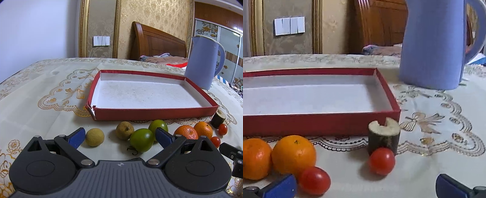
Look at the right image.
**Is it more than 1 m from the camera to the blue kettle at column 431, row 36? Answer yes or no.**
no

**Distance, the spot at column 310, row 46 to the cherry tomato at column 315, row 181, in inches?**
I get 43.4 in.

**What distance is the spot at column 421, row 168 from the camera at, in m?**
Around 0.206 m.

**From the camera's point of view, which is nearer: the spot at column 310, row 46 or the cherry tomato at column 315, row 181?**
The cherry tomato at column 315, row 181.

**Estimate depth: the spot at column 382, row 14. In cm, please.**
Roughly 138.0 cm from the viewpoint.

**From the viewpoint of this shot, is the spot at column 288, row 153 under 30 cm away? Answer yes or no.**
yes

